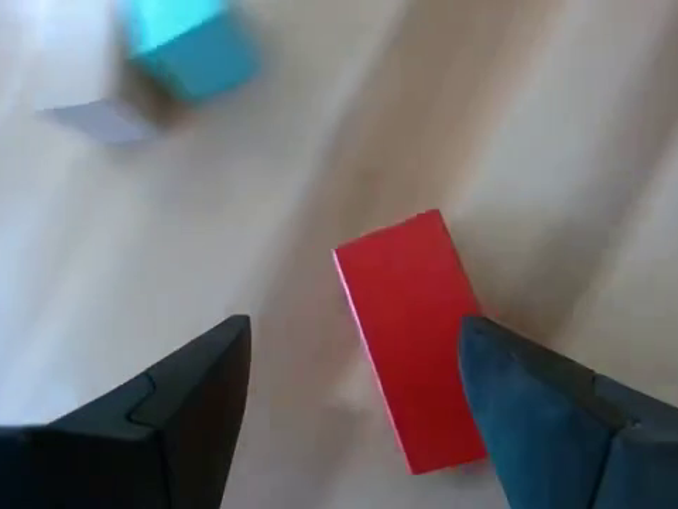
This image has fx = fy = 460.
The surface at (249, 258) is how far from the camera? Somewhere near 5.8 inches.
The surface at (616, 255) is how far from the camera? Somewhere near 4.9 inches.
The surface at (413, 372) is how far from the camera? Somewhere near 4.4 inches.
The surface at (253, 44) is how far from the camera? Somewhere near 5.9 inches.
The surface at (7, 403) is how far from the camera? Somewhere near 6.3 inches.
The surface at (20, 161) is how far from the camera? Somewhere near 7.0 inches.
